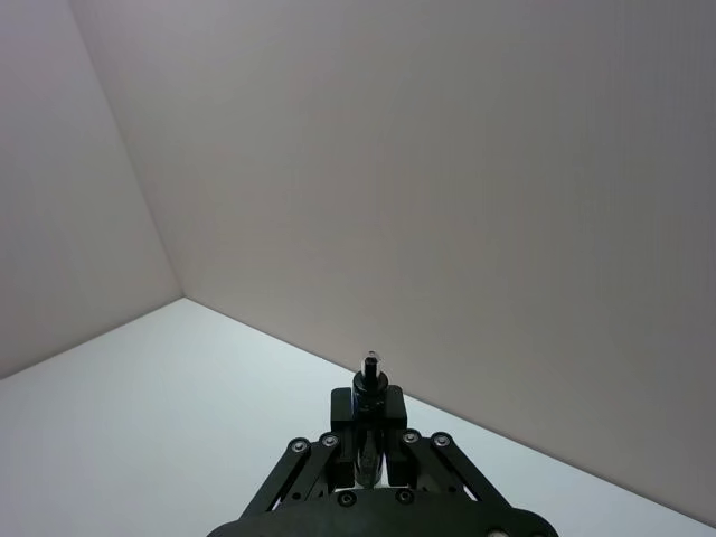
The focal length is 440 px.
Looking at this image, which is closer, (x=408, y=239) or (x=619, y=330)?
(x=619, y=330)

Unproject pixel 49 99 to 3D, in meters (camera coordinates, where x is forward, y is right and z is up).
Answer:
(0.610, -0.435, 0.238)

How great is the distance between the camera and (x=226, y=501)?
1.202 feet

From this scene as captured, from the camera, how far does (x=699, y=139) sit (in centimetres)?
22.3

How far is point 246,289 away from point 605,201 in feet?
1.618

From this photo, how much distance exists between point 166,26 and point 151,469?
47.7cm

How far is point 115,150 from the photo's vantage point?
68.4 cm

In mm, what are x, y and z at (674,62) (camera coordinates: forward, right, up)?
(218, 157, 104)

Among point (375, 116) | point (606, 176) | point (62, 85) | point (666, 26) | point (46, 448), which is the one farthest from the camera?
point (62, 85)

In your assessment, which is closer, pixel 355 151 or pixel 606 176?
pixel 606 176

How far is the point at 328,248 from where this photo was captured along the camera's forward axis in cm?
47.1

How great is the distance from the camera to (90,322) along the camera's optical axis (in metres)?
0.693

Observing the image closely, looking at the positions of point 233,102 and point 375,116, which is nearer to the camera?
point 375,116

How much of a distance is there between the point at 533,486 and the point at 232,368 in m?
0.350

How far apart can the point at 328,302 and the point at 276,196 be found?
13.5 centimetres

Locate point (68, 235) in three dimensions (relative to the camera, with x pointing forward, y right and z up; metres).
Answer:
(0.652, -0.436, 0.050)

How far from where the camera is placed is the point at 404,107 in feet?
1.094

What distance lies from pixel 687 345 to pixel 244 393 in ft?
1.347

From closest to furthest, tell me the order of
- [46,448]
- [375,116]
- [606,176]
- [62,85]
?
1. [606,176]
2. [375,116]
3. [46,448]
4. [62,85]

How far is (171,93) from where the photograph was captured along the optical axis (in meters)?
0.550

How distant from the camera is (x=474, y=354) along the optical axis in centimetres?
38.9

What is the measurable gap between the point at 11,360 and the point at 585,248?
0.741 meters

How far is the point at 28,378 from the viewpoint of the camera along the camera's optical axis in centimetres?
60.4
